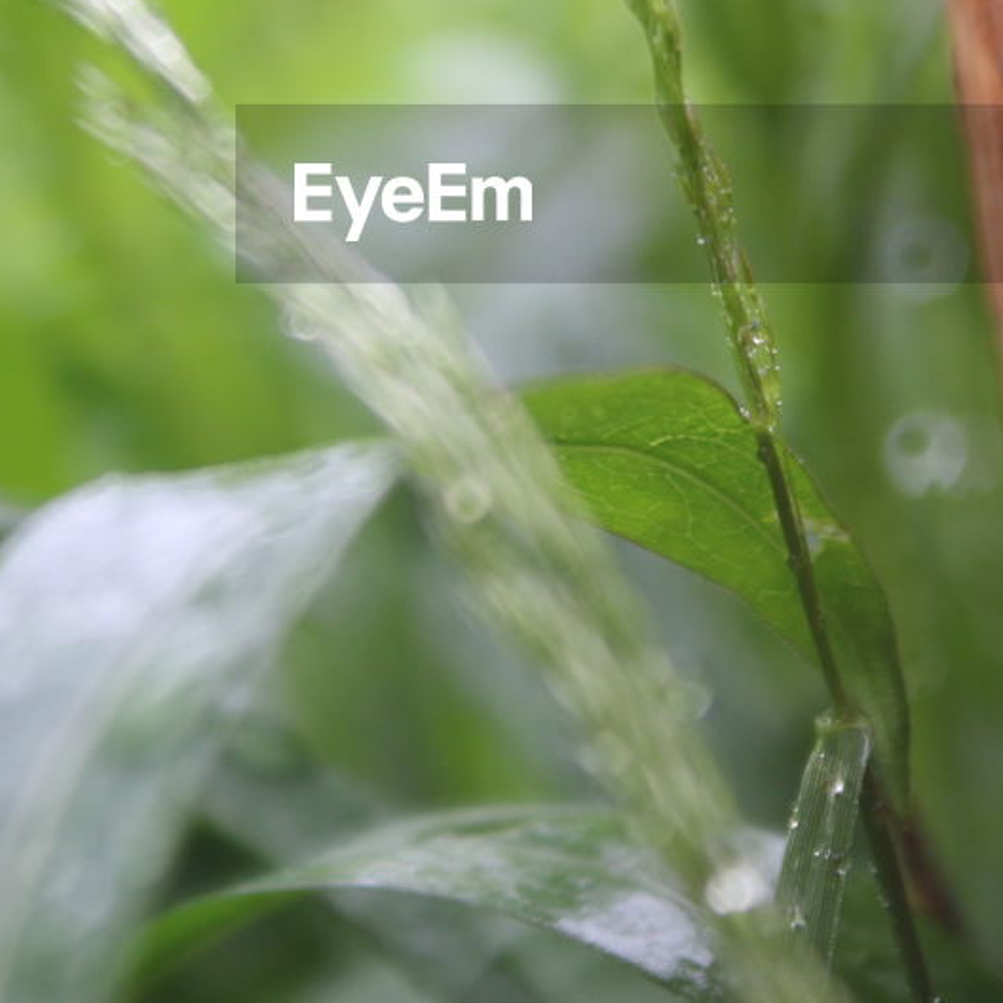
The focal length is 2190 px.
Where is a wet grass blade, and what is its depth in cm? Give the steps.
Pixel: (492, 880)
Endpoints: (166, 914), (705, 914)
Apparent span = 705 − 166 = 539 px
Physical span ≈ 3.9 cm
Distance from the camera = focal length × physical span / apparent span = 2190 × 3.9 / 539 = 15.8 cm
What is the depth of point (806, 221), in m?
0.260
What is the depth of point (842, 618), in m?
0.151
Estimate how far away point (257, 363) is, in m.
0.299
